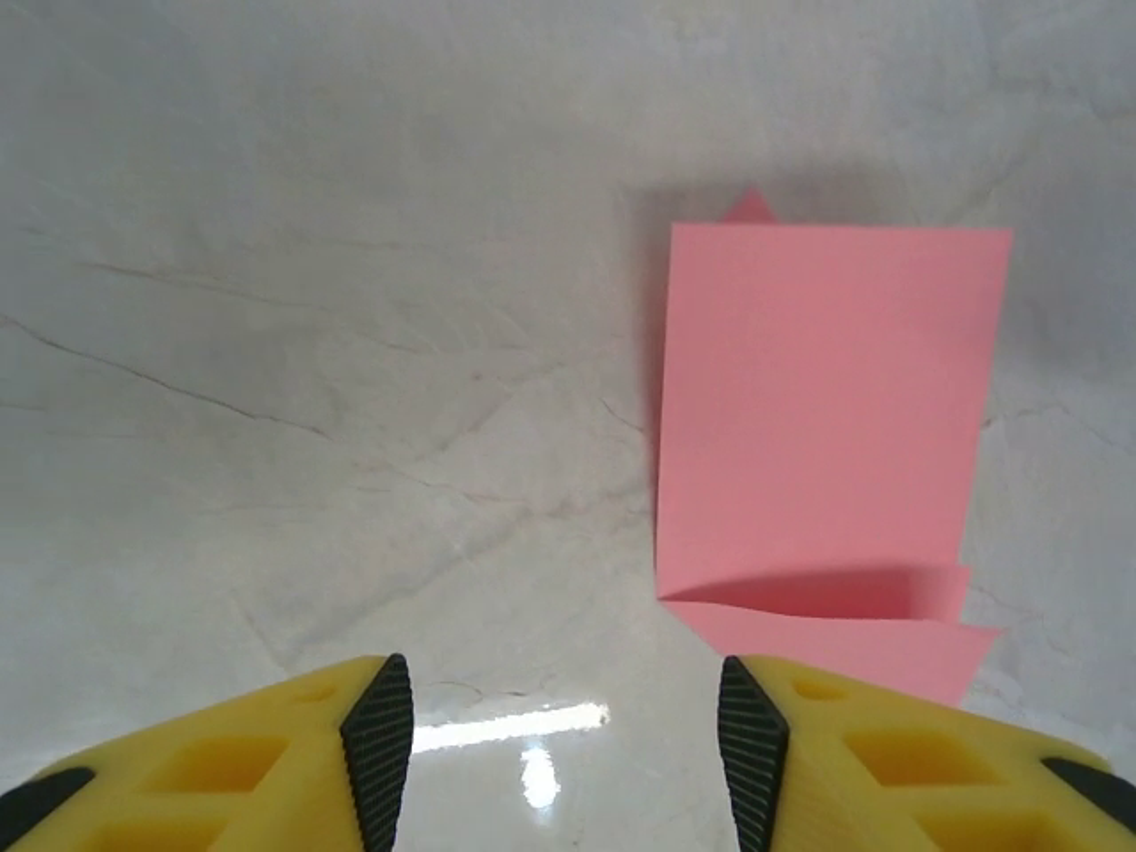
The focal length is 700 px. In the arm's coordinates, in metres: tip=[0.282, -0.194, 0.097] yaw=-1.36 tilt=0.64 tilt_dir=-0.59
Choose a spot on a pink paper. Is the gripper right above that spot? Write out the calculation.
Pink paper: at (826, 409)
Where the gripper would land: (401, 572)
Error right in the picture ≈ 0.124 m
Error up in the picture ≈ 0.037 m
Picture right, in the arm's axes = (cos(yaw), sin(yaw)) = (cos(-1.36), sin(-1.36)) = (0.209, -0.978)
Picture up, in the arm's axes = (-sin(yaw), cos(yaw)) = (0.978, 0.209)
Move = error right · picture right + error up · picture up = 0.124 · (0.209, -0.978) + 0.037 · (0.978, 0.209) = (0.062, -0.114) m
New position = tip + move = (0.282, -0.194) + (0.062, -0.114) = (0.344, -0.308) m
Distance to move = √(0.062² + (-0.114)²) = 0.130 m
Lined up (within 0.02 m)? 0.130 ≥ 0.02, so no
